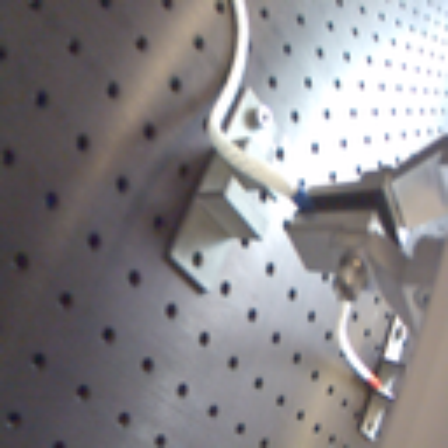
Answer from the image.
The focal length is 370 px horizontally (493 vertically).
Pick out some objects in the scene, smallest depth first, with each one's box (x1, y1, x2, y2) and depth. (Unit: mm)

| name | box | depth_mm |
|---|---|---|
| silver metal bracket | [168, 91, 276, 290] | 181 |
| small metal plate | [360, 396, 385, 441] | 309 |
| silver metal bracket | [360, 315, 410, 441] | 309 |
| small metal plate | [385, 315, 410, 364] | 334 |

